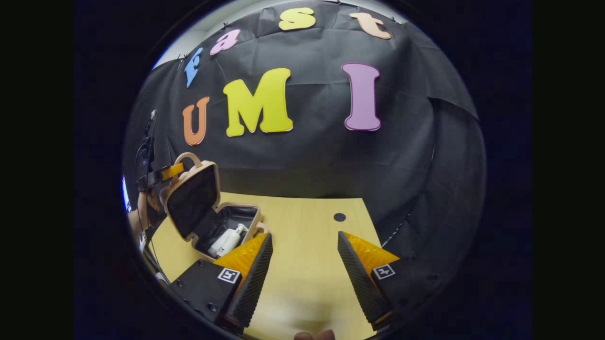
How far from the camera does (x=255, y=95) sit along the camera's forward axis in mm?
630

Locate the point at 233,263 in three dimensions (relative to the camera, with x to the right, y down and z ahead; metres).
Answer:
(-0.049, 0.073, 0.083)

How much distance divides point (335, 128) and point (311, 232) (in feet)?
1.65

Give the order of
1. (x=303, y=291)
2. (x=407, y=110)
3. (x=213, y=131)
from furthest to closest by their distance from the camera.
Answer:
(x=213, y=131) > (x=407, y=110) > (x=303, y=291)

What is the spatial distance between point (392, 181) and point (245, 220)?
2.458 feet

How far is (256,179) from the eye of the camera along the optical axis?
809mm

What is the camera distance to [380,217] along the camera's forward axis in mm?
826

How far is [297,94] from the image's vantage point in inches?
23.96

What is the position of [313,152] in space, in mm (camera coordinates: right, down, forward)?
(51, -91, 704)

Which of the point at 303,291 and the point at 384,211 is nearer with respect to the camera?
the point at 303,291

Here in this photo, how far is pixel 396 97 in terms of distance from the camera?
554 mm

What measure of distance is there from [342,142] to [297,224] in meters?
0.45

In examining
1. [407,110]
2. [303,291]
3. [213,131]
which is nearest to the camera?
[303,291]

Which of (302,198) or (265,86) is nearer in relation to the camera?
(265,86)

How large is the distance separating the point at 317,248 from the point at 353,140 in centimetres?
52.5

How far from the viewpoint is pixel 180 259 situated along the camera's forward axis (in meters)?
0.39

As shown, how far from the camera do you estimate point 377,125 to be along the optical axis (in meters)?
0.61

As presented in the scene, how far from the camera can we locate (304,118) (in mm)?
646

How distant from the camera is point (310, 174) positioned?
75.6 centimetres

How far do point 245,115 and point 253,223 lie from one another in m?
0.55

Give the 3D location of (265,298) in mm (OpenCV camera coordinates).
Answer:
(-110, 425, 301)

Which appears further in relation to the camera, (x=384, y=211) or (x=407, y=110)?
(x=384, y=211)

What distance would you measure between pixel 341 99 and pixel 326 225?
0.61 meters
